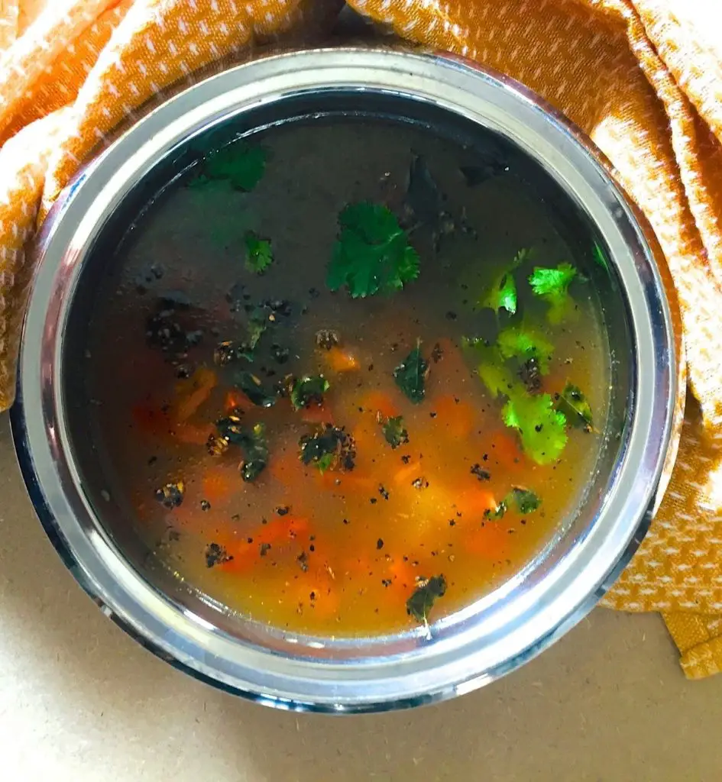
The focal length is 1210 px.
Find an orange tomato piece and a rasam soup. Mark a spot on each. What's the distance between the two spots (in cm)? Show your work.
Orange tomato piece: pixel (195, 392), depth ≈ 31.0 cm
Rasam soup: pixel (346, 375), depth ≈ 31.2 cm
Difference in the image plane ≈ 3.9 cm
Depth difference = 31.2 - 31.0 = 0.2 cm
Distance = sqrt(difference in the image plane^2 + depth difference^2) = sqrt(3.9^2 + 0.2^2) = 3.9 cm
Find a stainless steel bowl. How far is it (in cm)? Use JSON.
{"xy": [482, 621], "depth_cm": 32.2}
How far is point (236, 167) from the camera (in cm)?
30.3
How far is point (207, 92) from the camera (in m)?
0.294
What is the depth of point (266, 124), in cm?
30.2
